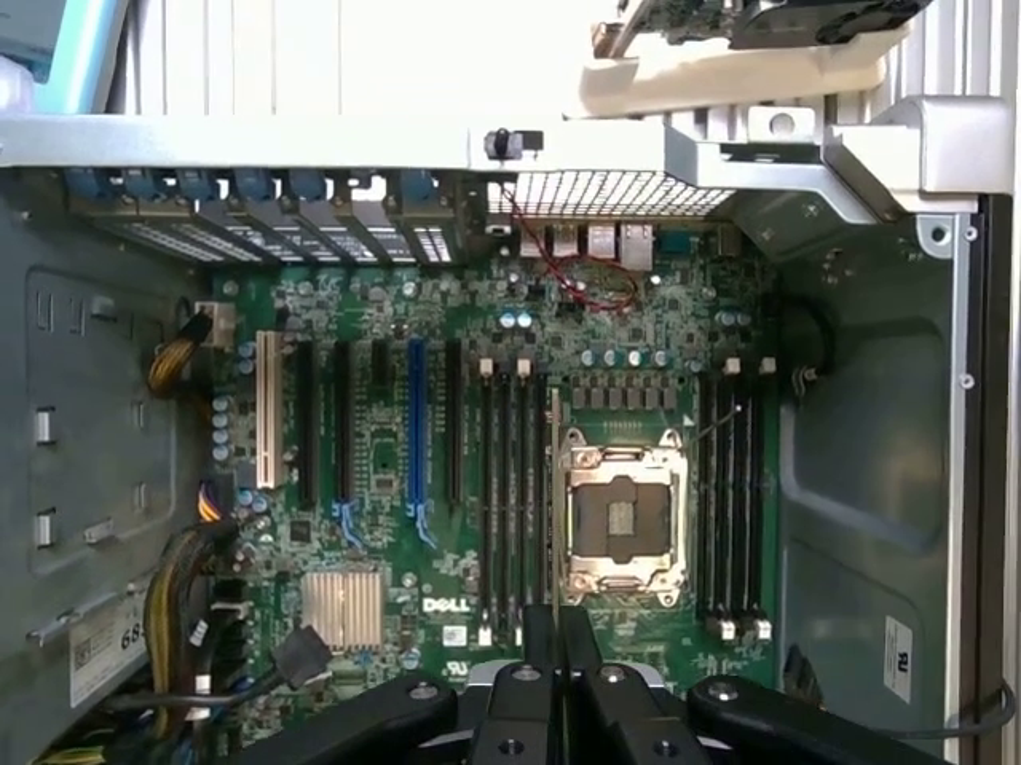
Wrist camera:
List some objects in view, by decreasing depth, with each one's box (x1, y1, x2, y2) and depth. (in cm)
- beige plastic part: [565, 26, 909, 118]; 36.2 cm
- silver CPU socket: [560, 427, 688, 607]; 35.9 cm
- green motherboard: [212, 228, 779, 741]; 35.6 cm
- silver heatsink: [300, 571, 384, 652]; 35.3 cm
- black cable connector: [271, 625, 332, 690]; 29.9 cm
- black cable connector: [177, 311, 214, 346]; 29.6 cm
- open metal computer case: [0, 0, 1021, 763]; 21.2 cm

